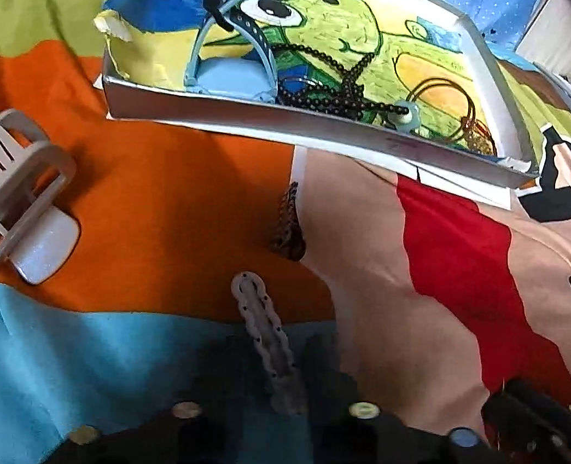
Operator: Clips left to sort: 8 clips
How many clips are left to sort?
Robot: There are 8 clips left to sort.
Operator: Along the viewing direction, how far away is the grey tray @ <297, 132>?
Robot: 20.6 centimetres
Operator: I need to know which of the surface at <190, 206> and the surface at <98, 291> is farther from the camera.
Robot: the surface at <190, 206>
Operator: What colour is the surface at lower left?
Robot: The surface at lower left is blue.
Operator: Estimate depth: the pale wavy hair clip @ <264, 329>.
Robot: 11.8 centimetres
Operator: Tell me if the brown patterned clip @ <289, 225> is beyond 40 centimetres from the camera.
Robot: no
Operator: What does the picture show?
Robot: A colourful patterned surface with a pale wavy hair clip, a small dark clip and a grey claw-like clip on it, below a tray holding more accessories.
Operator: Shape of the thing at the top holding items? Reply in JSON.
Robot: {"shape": "rectangular with rounded corners"}
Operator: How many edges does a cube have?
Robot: Twelve edges
